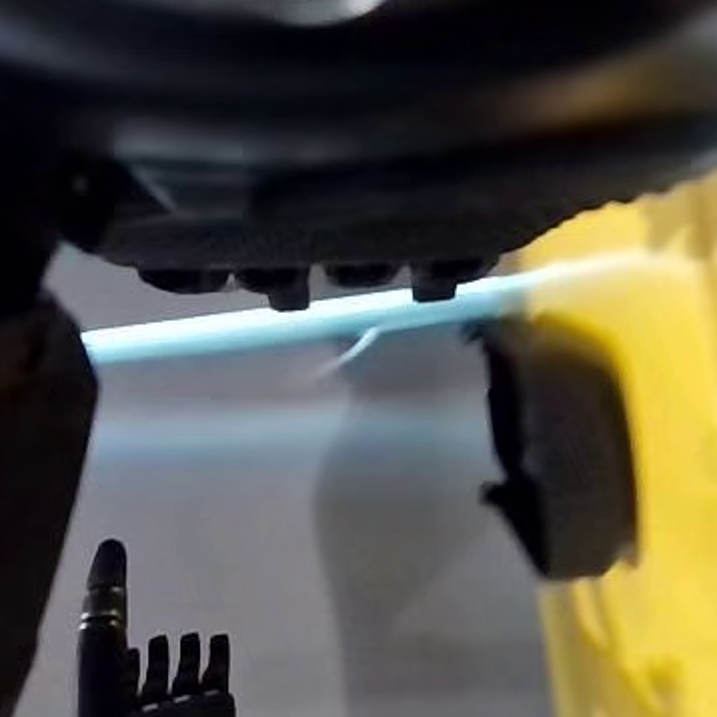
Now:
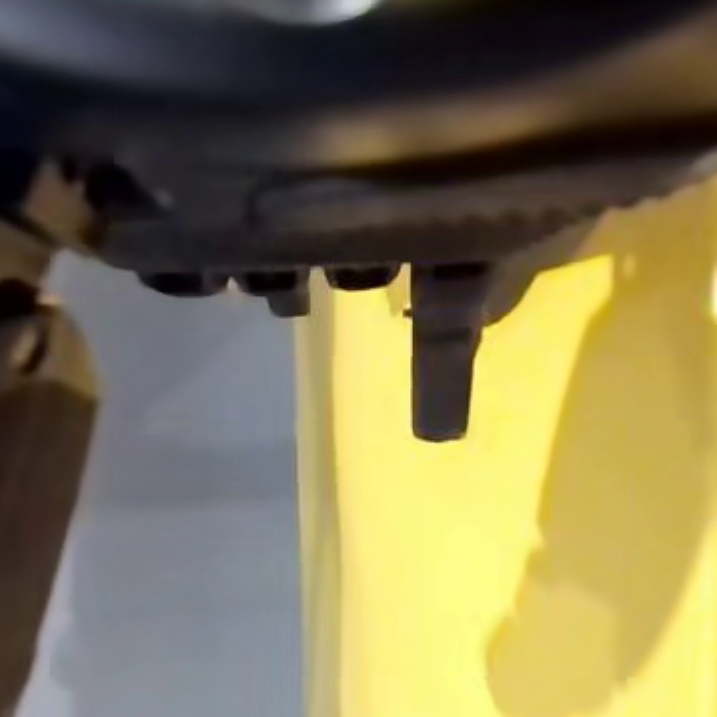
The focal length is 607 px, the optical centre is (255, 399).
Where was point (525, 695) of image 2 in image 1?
out of view
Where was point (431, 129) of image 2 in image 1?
moved
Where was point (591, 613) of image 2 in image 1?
out of view
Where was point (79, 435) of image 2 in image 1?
on the gripper
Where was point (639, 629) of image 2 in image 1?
out of view
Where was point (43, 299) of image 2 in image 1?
on the gripper
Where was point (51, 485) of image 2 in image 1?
on the gripper
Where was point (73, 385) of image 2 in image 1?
on the gripper
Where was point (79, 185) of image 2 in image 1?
on the gripper
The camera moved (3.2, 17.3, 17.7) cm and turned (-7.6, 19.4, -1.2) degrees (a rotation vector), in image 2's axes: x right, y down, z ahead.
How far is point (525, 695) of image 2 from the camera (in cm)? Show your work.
Same point in image 1: out of view, so can't triangulate
Estimated depth ≈ 14.4 cm
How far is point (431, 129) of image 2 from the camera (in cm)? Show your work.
Same point in image 1: it moved, so can't triangulate
Estimated depth ≈ 5.0 cm
